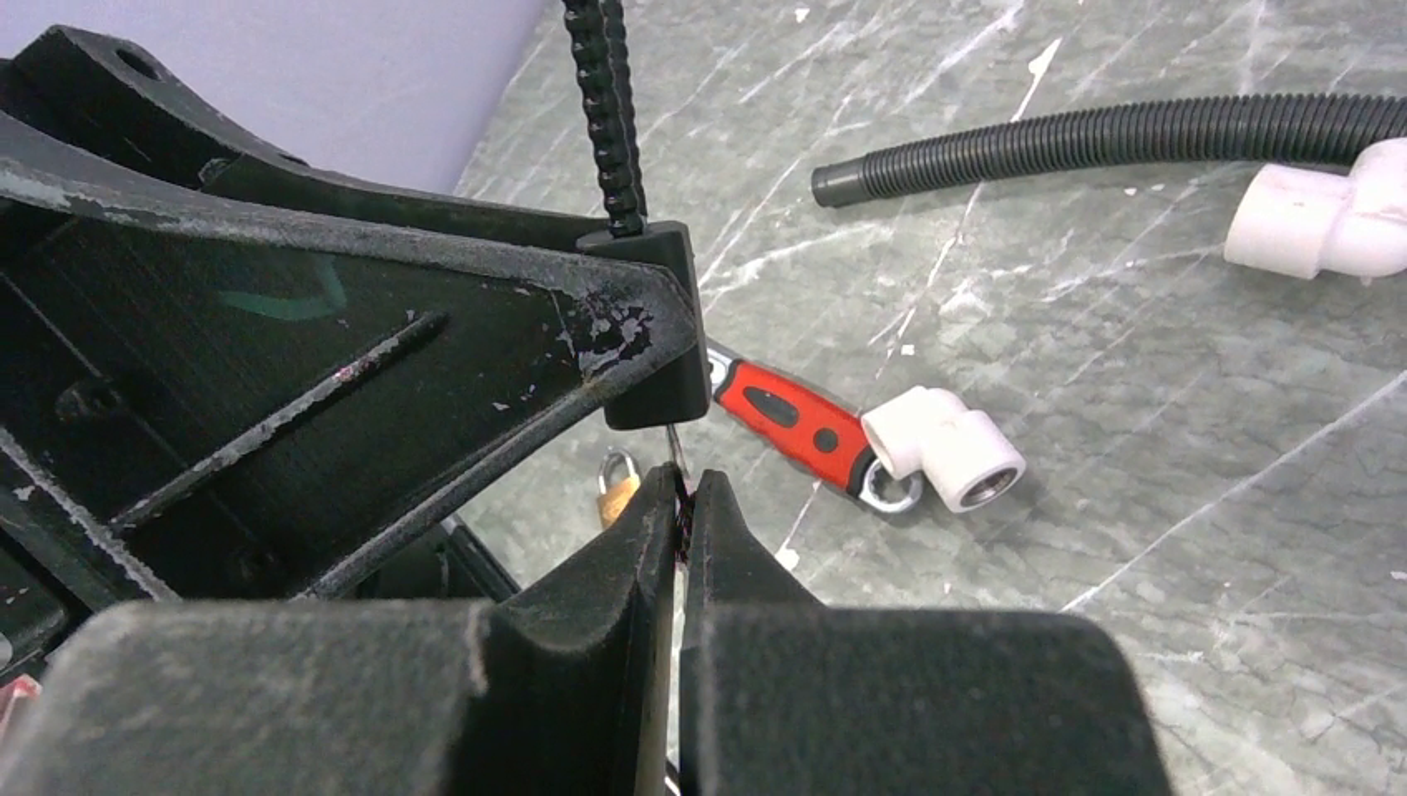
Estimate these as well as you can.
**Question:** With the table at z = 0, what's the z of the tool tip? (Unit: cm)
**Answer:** I'd estimate 21.9 centimeters.

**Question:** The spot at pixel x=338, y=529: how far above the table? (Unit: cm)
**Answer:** It's 27.9 centimeters up.

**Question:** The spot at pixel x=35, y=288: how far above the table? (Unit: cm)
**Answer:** Its height is 31.9 centimeters.

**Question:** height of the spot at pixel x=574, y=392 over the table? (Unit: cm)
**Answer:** Its height is 26.5 centimeters.

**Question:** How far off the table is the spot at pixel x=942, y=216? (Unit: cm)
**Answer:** It's 0.0 centimeters up.

